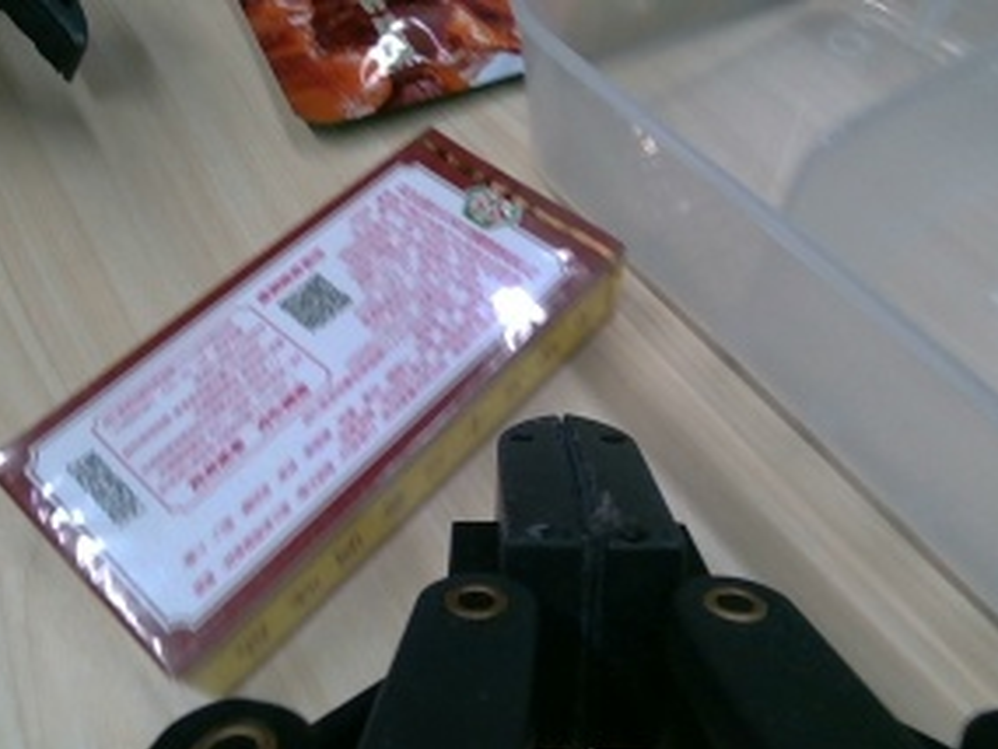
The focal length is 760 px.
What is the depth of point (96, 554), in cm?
13.2
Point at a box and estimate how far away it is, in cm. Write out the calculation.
Location: (302, 376)
Edge pixels: (97, 585), (536, 195)
Apparent size = √((536 - 97)² + (585 - 195)²) = 587 px
Actual size ≈ 11.7 cm
Distance from the camera = focal length × actual size / apparent size = 760 × 11.7 / 587 = 15.1 cm
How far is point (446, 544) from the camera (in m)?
0.155
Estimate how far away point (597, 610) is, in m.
0.077
